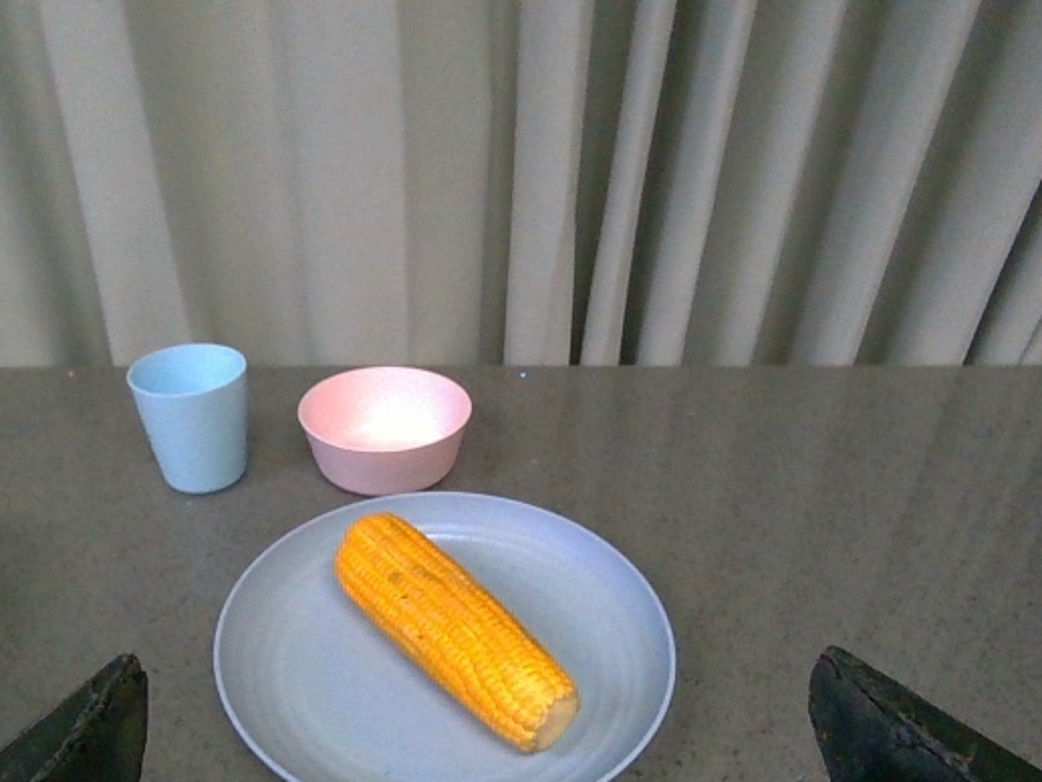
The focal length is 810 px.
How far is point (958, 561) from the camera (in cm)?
48.2
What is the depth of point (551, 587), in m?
0.448
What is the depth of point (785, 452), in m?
0.588
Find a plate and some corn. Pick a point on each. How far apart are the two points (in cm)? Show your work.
Plate: pixel (321, 696), depth ≈ 38.9 cm
Corn: pixel (446, 623), depth ≈ 37.2 cm
Difference across the image ≈ 7.1 cm
Depth difference = 38.9 - 37.2 = 1.7 cm
Straight-line distance = √(difference across the image² + depth difference²) = √(7.1² + 1.7²) = 7.3 cm
